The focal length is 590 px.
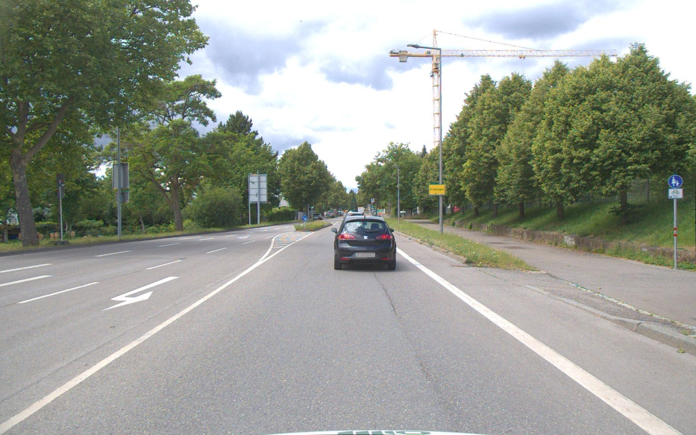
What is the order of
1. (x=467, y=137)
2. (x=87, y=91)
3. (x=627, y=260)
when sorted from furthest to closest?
(x=467, y=137) → (x=87, y=91) → (x=627, y=260)

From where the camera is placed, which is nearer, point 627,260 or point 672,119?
point 627,260

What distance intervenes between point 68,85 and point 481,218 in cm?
4244

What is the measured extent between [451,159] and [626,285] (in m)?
39.7

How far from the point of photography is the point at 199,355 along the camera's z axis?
20.9 feet

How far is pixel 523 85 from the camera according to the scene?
1760 inches

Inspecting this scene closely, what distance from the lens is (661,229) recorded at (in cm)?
2396

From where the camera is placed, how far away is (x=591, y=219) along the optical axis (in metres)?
32.3

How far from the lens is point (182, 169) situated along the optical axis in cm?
4130

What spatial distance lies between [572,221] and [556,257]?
1149cm

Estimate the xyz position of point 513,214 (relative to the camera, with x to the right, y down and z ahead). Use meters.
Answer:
(13.91, 0.01, 50.82)

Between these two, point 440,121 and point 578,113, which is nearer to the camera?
point 578,113

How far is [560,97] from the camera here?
2756cm

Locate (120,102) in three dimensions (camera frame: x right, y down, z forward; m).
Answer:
(-11.51, -5.24, 28.83)

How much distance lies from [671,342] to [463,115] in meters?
48.3

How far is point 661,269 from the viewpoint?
18.4 meters

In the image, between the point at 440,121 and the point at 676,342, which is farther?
the point at 440,121

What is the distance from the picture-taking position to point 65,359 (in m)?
6.16

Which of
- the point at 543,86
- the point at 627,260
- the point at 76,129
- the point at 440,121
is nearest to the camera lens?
the point at 627,260

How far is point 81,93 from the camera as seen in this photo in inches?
919

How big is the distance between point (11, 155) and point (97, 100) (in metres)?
4.51

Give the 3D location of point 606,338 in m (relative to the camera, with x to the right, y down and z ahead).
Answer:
(3.19, 1.50, 7.40)

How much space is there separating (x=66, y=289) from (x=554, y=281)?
11067mm
